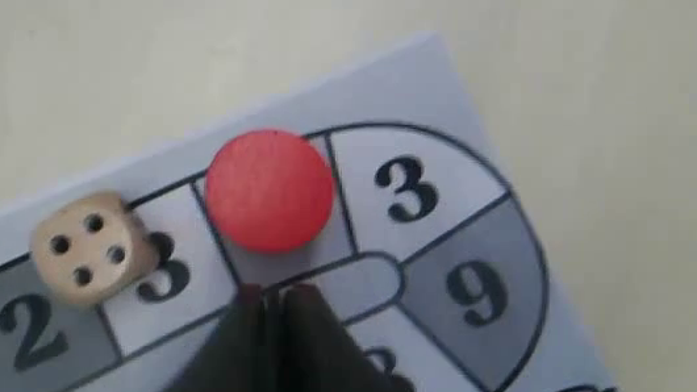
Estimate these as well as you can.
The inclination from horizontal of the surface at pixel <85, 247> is 2 degrees.
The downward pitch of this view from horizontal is 81 degrees.
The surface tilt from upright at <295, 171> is 78 degrees.
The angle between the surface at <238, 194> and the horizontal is 10 degrees.
